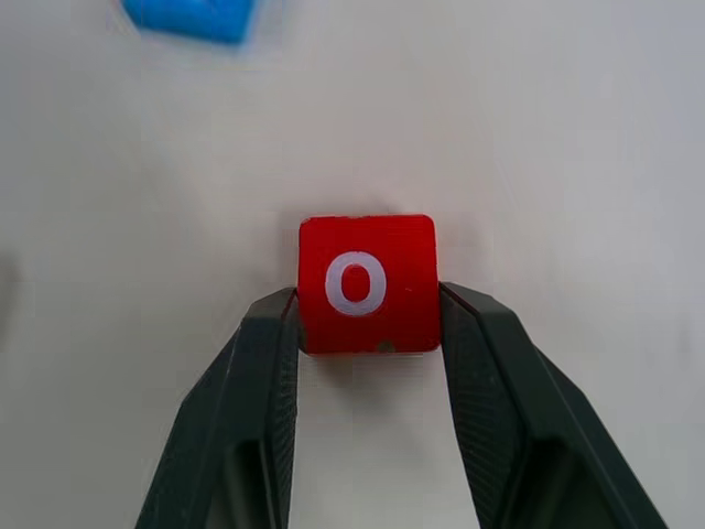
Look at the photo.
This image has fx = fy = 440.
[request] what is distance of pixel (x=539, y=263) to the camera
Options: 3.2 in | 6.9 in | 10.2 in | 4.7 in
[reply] 4.7 in
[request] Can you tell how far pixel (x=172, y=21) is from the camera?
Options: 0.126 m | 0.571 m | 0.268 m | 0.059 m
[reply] 0.126 m
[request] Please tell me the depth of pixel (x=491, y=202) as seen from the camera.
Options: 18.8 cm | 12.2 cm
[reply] 12.2 cm
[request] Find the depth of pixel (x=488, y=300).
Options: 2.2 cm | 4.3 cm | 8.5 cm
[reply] 8.5 cm
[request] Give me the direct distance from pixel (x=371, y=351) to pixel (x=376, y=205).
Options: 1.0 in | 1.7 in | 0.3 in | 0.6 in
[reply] 1.7 in
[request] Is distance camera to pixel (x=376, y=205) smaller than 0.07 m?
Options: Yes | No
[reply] No
